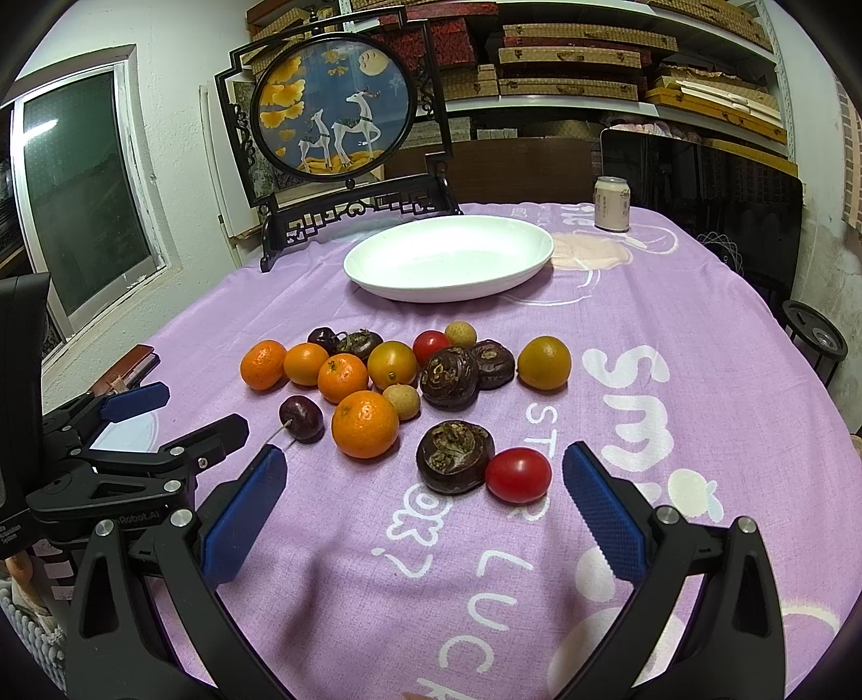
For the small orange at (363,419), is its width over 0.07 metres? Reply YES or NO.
NO
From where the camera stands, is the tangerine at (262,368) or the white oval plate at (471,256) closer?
That's the tangerine.
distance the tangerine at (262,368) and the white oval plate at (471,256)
Estimated: 0.294 metres.
